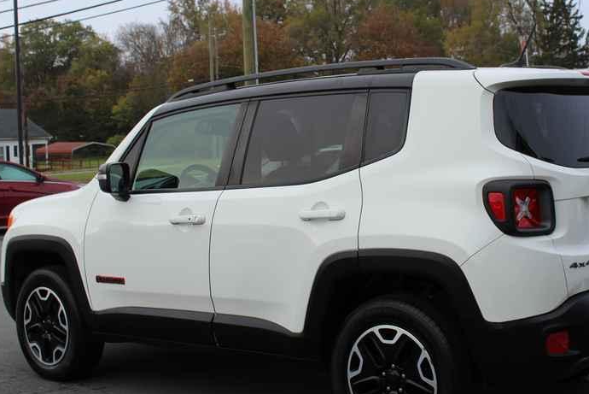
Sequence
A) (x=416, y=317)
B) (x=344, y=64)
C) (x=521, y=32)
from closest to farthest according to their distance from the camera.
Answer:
(x=416, y=317), (x=344, y=64), (x=521, y=32)

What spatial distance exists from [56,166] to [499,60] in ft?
142

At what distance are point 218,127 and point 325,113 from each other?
83 cm

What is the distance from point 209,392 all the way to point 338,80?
2.29 meters

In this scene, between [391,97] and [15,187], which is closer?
[391,97]

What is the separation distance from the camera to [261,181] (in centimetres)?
473

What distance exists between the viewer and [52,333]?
591 centimetres

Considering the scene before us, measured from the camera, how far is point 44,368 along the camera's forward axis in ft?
19.4

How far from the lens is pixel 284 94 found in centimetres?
485

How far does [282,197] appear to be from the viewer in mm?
4523

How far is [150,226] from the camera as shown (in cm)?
517

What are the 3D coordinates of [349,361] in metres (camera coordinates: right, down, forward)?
(0.29, 0.85, 4.27)

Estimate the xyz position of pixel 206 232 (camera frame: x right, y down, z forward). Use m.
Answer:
(-0.51, 0.21, 4.85)

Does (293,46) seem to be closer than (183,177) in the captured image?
No

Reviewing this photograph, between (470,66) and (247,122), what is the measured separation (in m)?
1.39

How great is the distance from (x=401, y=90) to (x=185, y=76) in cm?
7276

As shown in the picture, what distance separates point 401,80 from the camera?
170 inches

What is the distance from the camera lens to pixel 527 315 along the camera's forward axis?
3694mm

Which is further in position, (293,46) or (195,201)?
(293,46)

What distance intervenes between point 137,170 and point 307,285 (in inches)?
65.9

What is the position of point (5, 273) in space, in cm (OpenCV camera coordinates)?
(-212, 56, 622)

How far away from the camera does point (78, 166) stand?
76.4 metres

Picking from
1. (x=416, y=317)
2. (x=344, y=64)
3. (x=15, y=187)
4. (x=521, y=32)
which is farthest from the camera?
(x=521, y=32)
